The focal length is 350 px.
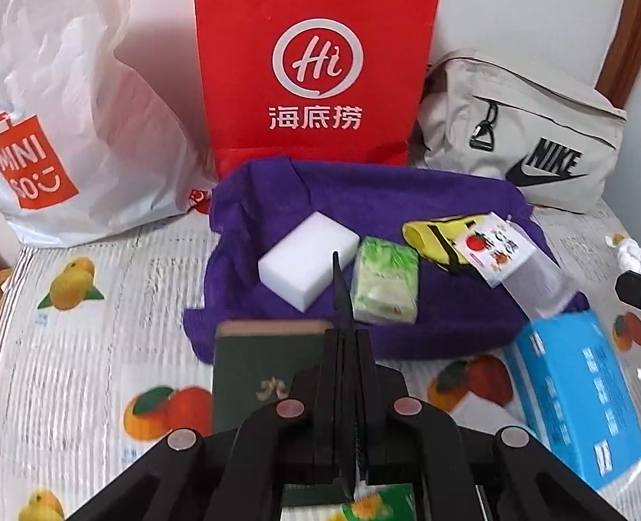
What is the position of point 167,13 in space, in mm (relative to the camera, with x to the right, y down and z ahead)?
(-189, -289, 303)

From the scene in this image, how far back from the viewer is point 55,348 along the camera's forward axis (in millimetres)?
249

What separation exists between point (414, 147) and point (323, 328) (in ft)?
1.178

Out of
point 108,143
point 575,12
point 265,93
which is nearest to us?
point 108,143

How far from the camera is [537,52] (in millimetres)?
415

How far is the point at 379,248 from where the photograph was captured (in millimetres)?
308

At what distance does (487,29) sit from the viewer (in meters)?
0.384

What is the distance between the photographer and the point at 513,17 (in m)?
0.368

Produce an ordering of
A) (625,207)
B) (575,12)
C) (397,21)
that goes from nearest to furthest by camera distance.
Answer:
1. (397,21)
2. (575,12)
3. (625,207)

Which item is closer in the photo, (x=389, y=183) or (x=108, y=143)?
(x=108, y=143)

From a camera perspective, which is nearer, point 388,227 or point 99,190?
point 99,190

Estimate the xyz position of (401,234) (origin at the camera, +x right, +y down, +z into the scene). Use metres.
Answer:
(0.086, -0.027, 0.360)

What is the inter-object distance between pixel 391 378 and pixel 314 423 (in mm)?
29

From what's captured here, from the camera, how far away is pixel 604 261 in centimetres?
36.3

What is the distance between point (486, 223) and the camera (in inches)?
12.61

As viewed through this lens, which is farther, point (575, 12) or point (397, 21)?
point (575, 12)

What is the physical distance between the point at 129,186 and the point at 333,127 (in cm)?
21.6

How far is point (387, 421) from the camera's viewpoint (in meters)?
0.075

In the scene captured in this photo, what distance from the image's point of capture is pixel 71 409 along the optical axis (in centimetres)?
21.8

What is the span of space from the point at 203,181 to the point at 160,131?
97mm

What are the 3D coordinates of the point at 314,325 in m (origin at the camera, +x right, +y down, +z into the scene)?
(-0.004, 0.042, 0.224)

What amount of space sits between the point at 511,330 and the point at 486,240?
0.308 ft

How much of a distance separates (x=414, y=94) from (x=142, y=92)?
271 millimetres
